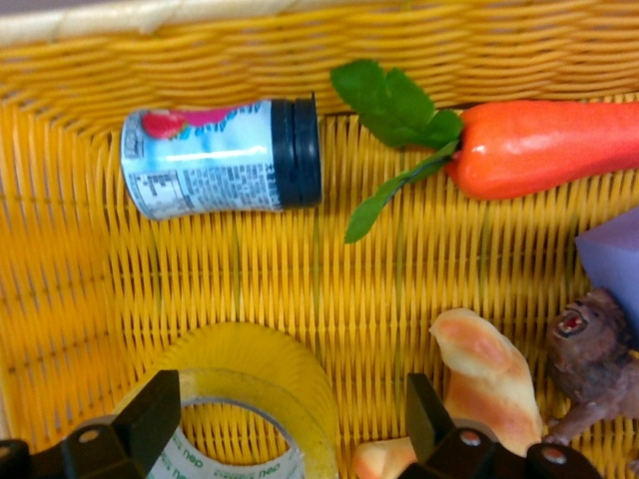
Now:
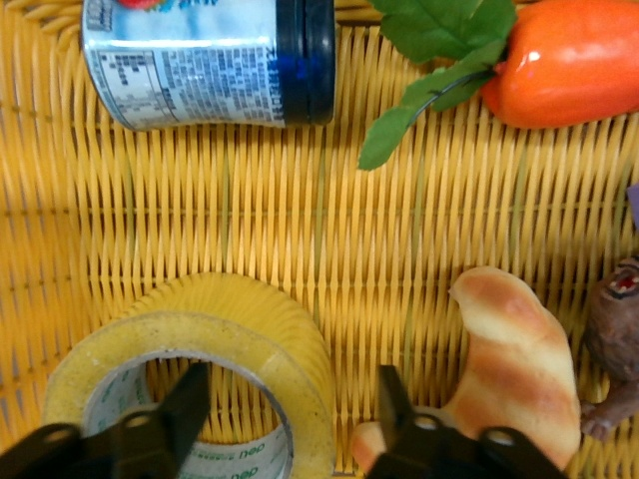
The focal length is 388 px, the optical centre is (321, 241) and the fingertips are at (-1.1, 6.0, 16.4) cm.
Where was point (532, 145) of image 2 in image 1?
[493, 205]
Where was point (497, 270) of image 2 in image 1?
[468, 313]
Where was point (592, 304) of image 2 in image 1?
[550, 337]
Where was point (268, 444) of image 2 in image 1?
[282, 464]
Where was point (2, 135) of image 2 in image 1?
[51, 225]
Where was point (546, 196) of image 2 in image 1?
[508, 246]
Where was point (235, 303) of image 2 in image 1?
[249, 354]
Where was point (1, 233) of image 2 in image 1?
[54, 303]
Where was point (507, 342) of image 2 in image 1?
[477, 376]
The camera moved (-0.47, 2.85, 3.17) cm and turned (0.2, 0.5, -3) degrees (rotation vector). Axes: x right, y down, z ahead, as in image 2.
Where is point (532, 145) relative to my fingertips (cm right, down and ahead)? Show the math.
In image 1: (493, 205)
Lens distortion: small
With the camera's turn undone = (493, 205) rotated by (-0.2, -0.5, 3) degrees = (491, 215)
Parallax in y = 215 - 145 = 70 px
Pixels from centre = 215 - 241 = -26 px
Depth = (focal length · move down - pixels from centre · move ahead) / parallax = (388 · 2.85 - (-26) · 3.17) / 70 = (1105.8 - (-82.42)) / 70 = 1188.22 / 70 = 17.0 cm
Right of the camera = (x - centre x) · depth / focal length = (532 - 321) · 17.0 / 388 = 9.2 cm
Down from the camera = (y - centre y) · depth / focal length = (145 - 241) · 17.0 / 388 = -4.2 cm
Offset = (right, down, depth) - fingertips = (9.2, -4.2, 17.0) - (-1.1, 6.0, 16.4) = (10.3, -10.2, 0.6) cm
Between the fingers? no
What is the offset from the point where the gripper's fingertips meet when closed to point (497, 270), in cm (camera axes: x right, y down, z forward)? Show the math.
In image 1: (468, 313)
Lens distortion: small
With the camera's turn undone = (468, 313) rotated by (-0.2, -0.5, 3) degrees = (460, 322)
Parallax in y = 322 - 270 = 52 px
Pixels from centre = 322 - 241 = 81 px
Depth = (focal length · move down - pixels from centre · move ahead) / parallax = (388 · 2.85 - 81 · 3.17) / 52 = (1105.8 - 256.77) / 52 = 849.03 / 52 = 16.3 cm
Right of the camera = (x - centre x) · depth / focal length = (497 - 321) · 16.3 / 388 = 7.4 cm
Down from the camera = (y - centre y) · depth / focal length = (270 - 241) · 16.3 / 388 = 1.2 cm
Offset = (right, down, depth) - fingertips = (7.4, 1.2, 16.3) - (-1.1, 6.0, 16.4) = (8.5, -4.8, -0.1) cm
Between the fingers? no
